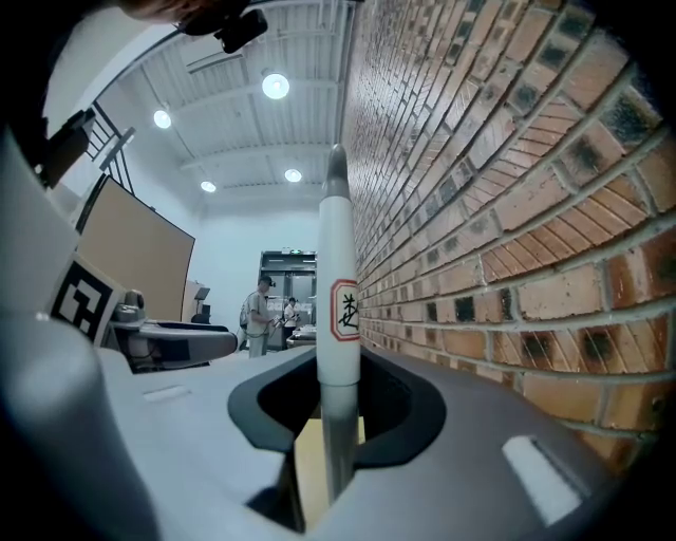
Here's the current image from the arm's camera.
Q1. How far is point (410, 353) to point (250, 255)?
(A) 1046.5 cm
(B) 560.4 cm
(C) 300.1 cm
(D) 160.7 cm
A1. (B)

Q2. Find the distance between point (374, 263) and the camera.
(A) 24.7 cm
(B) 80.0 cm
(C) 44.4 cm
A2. (B)

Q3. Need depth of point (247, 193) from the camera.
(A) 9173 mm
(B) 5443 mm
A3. (B)

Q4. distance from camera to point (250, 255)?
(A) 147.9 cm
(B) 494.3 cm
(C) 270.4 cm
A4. (B)

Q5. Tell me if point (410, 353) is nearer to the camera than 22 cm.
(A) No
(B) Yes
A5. (A)

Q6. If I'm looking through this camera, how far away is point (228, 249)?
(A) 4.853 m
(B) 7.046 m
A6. (A)

